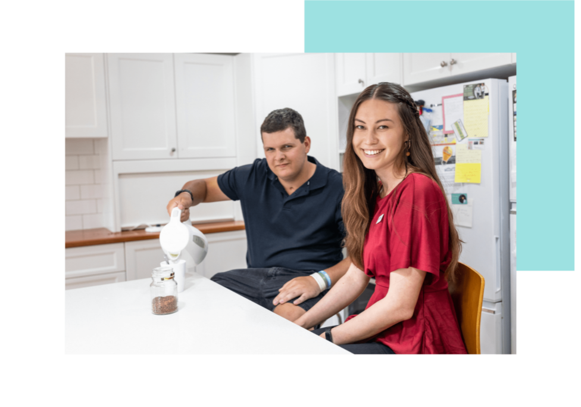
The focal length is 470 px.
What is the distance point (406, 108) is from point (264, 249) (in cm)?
70

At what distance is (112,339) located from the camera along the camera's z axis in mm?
1160

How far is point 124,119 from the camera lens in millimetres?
1621

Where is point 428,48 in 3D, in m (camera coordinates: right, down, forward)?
(0.49, -0.54, 1.64)

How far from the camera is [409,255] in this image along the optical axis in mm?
1155

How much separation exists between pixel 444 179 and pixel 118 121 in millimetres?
1137

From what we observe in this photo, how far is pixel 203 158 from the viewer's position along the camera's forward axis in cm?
167

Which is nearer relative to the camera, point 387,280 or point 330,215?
point 387,280

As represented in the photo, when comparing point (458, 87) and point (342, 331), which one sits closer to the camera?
point (342, 331)

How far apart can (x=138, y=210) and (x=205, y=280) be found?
35 cm

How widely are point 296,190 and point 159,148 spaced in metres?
0.51

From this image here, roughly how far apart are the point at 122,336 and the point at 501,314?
1151 mm

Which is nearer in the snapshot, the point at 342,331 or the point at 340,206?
the point at 342,331

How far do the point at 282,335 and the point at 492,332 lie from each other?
76 centimetres

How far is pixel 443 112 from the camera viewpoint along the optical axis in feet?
5.17

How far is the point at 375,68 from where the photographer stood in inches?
61.1

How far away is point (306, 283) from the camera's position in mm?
1540

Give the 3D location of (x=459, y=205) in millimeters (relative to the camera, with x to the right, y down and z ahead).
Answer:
(557, 6, 1534)

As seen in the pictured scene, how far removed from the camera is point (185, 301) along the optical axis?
4.58ft

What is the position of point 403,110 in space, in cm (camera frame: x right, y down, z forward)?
(30, -25, 124)

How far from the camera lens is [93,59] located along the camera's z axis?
4.93 ft
